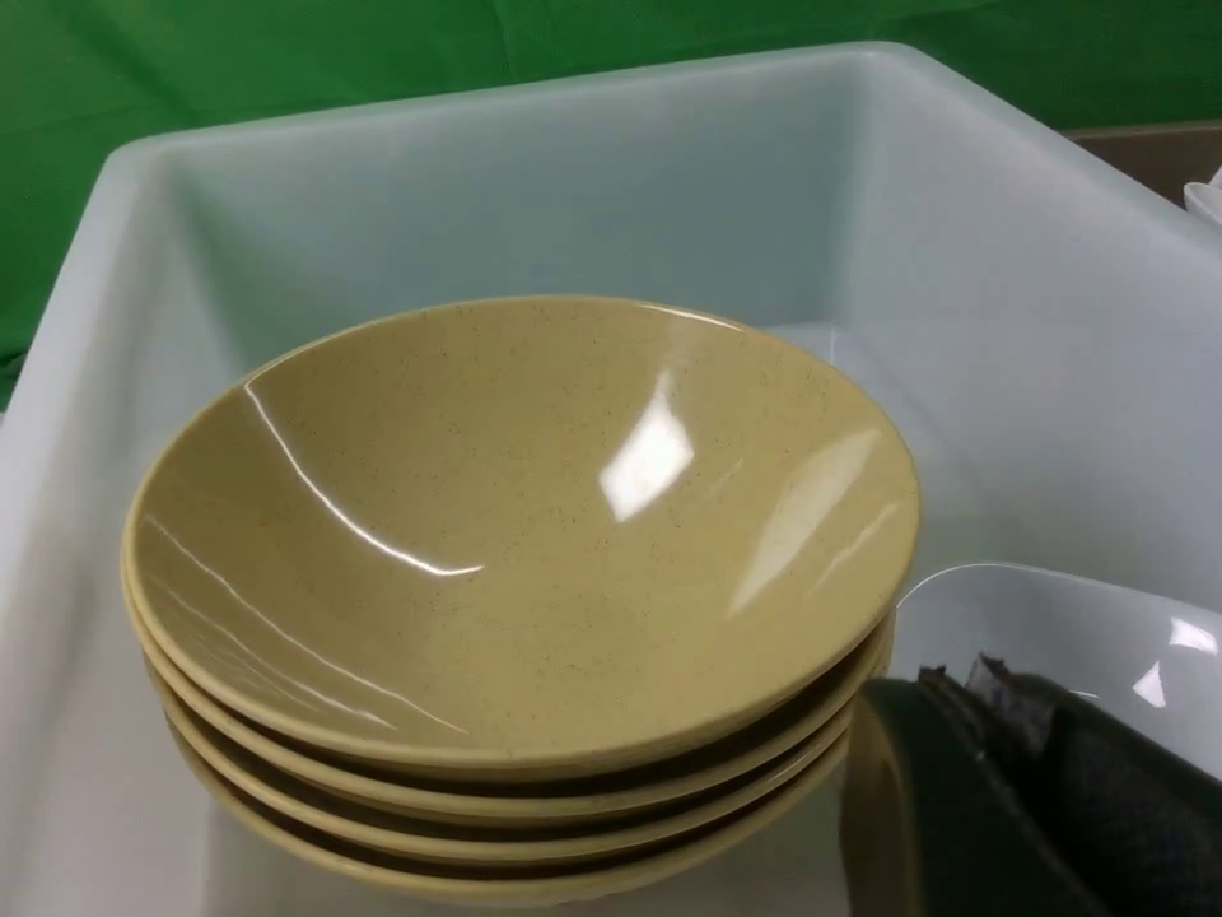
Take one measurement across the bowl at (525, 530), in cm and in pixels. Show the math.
True size ≈ 21.1 cm
Edge pixels: (125, 538), (913, 538)
Apparent size = 913 - 125 = 788 px
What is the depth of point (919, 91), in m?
0.55
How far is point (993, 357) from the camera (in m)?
0.50
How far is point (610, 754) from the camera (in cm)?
24.4
